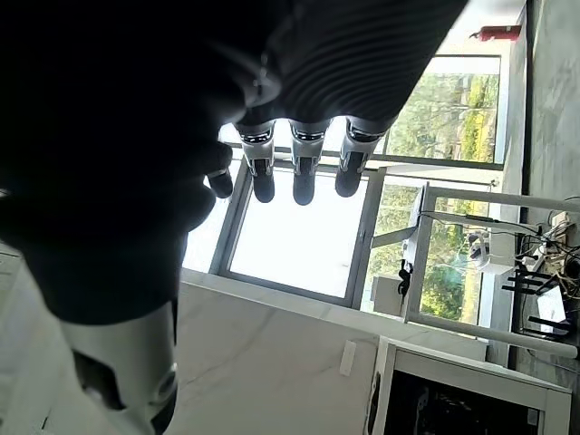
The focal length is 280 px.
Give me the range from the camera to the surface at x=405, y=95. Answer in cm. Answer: about 9 cm
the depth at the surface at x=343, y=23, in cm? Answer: about 6 cm
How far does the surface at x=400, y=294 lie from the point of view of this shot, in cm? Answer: about 138 cm
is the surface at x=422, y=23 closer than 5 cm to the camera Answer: no
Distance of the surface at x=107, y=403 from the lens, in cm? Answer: about 7 cm
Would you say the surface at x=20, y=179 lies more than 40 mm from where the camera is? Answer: yes
